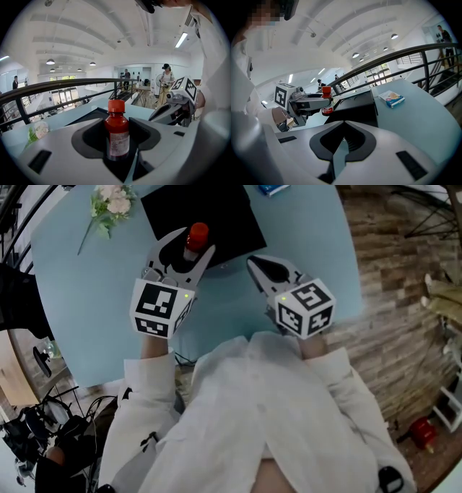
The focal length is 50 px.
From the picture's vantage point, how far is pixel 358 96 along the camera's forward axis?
12.97 inches

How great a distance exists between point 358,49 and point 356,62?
1768 millimetres

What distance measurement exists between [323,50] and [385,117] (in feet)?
14.794

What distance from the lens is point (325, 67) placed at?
297.1cm

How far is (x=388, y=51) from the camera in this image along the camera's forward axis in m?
4.016

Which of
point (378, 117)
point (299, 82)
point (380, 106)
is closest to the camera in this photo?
point (378, 117)

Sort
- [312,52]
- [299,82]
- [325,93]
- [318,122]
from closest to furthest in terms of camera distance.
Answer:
[325,93], [318,122], [312,52], [299,82]

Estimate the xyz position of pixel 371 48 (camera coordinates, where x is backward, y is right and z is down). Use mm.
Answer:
(-4167, 2573, -4481)

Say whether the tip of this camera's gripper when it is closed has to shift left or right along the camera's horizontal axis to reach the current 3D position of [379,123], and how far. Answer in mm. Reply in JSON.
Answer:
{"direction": "right", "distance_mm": 140}

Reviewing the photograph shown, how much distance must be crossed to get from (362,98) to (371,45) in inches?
242.33

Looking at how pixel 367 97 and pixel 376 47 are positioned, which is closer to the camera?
pixel 367 97

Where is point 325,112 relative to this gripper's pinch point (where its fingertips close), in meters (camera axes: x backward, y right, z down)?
(-0.067, -0.060, 0.010)

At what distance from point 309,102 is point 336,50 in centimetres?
492.8

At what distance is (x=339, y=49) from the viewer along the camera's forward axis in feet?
11.657

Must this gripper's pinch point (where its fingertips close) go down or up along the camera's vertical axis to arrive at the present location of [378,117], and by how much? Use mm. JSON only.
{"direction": "down", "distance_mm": 50}

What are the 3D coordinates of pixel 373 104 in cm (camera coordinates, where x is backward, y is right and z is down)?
(-19.9, 11.0, 4.1)

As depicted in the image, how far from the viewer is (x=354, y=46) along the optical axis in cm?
367.3

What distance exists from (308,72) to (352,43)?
4.240 meters

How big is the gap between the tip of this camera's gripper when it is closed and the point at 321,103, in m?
0.079

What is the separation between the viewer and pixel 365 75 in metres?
5.611

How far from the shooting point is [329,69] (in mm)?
4867

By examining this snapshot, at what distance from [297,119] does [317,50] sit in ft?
12.625

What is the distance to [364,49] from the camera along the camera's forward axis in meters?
4.187

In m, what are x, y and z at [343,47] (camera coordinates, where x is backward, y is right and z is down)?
(-3.582, -0.112, -3.625)

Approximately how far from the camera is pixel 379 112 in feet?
0.745

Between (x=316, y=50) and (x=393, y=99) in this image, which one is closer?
(x=393, y=99)

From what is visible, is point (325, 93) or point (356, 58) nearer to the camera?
point (325, 93)
